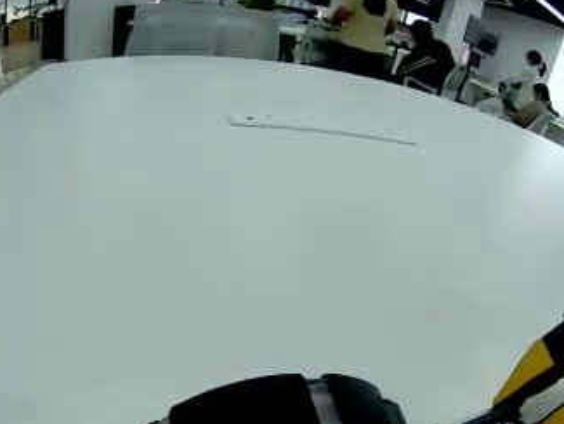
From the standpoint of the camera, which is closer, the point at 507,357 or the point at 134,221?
the point at 507,357

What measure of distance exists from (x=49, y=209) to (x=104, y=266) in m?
0.100

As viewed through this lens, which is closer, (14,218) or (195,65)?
(14,218)

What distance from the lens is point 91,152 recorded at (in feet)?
1.213

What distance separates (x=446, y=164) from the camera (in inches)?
21.03

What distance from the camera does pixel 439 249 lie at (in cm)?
31.5

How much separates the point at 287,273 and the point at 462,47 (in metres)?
6.590

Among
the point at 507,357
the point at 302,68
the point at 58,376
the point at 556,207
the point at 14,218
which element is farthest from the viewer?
the point at 302,68

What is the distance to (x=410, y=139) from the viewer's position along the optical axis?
595mm

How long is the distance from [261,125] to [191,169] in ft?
0.572

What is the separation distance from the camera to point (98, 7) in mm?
4227

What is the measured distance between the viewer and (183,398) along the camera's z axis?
157 millimetres

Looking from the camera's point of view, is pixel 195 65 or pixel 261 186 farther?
pixel 195 65

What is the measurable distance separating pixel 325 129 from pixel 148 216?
334 millimetres

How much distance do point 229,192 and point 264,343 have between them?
0.169 meters

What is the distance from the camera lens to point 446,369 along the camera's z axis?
197 mm

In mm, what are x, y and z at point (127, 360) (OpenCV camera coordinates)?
(-82, 74, 169)

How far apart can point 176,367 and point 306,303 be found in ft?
0.304

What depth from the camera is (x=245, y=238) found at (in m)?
0.275

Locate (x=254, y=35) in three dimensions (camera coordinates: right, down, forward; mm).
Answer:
(-95, -600, 1146)

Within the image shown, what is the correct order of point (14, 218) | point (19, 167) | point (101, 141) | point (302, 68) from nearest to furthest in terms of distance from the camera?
point (14, 218)
point (19, 167)
point (101, 141)
point (302, 68)

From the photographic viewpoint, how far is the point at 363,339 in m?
0.209

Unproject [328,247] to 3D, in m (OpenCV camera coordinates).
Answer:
(0.036, 0.027, 0.284)
